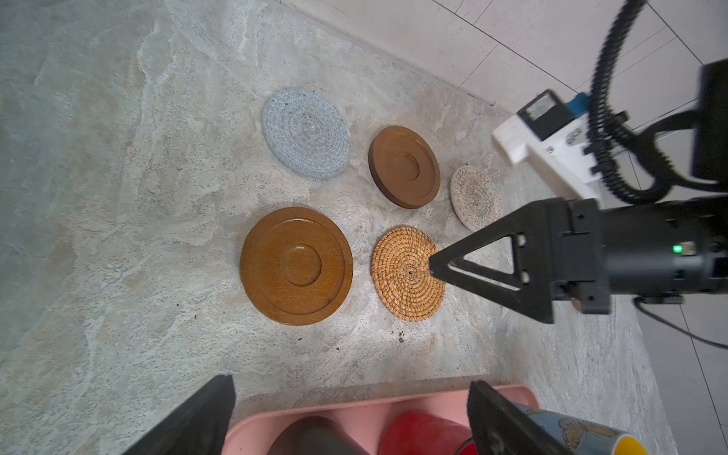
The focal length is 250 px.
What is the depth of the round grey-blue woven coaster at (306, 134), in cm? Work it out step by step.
Actual size ≈ 11.1 cm
Edge pixels: (284, 89), (328, 179)
Size in the image = √((328 − 284)² + (179 − 89)²) = 100 px
Depth = focal length × actual size / size in the image = 250 × 11.1 / 100 = 27.8 cm
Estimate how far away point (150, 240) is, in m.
0.212
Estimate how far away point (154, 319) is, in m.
0.201
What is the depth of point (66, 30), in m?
0.225
